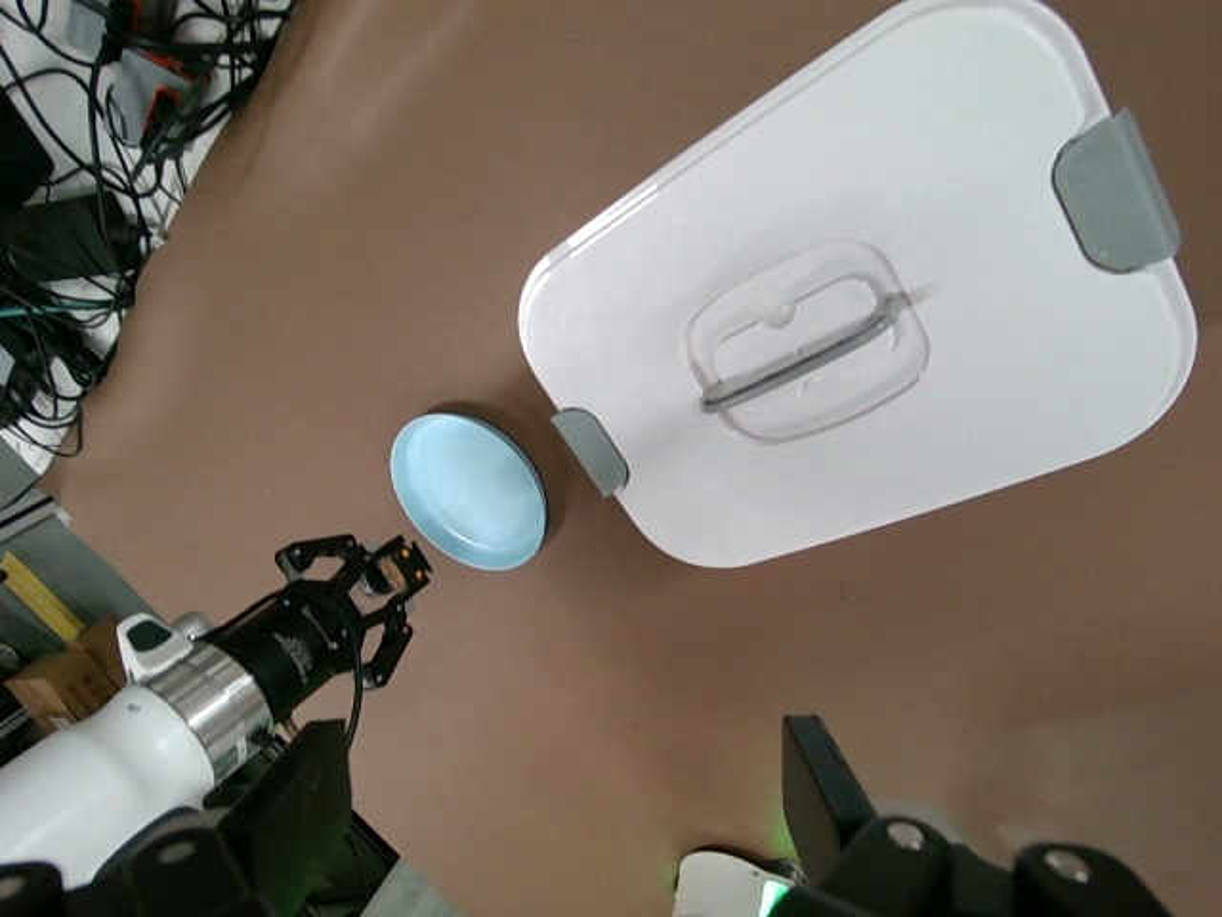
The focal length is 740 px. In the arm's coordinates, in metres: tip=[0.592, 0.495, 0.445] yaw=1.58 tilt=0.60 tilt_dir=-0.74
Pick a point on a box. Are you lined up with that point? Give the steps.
Box: pixel (955, 213)
Going straight down, the gripper lands at: (821, 314)
Error right in the picture ≈ 0.055 m
Error up in the picture ≈ 0.058 m
Picture right, in the arm's axes = (cos(yaw), sin(yaw)) = (cos(1.58), sin(1.58)) = (-0.009, 1.000)
Picture up, in the arm's axes = (-sin(yaw), cos(yaw)) = (-1.000, -0.009)
Move = error right × picture right + error up × picture up = 0.055 × (-0.009, 1.000) + 0.058 × (-1.000, -0.009) = (-0.058, 0.054) m
Target = tip + move = (0.592, 0.495) + (-0.058, 0.054) = (0.534, 0.549) m
Distance to move = √((-0.058)² + 0.054²) = 0.079 m
Lined up (within 0.02 m)? 0.079 ≥ 0.02, so no
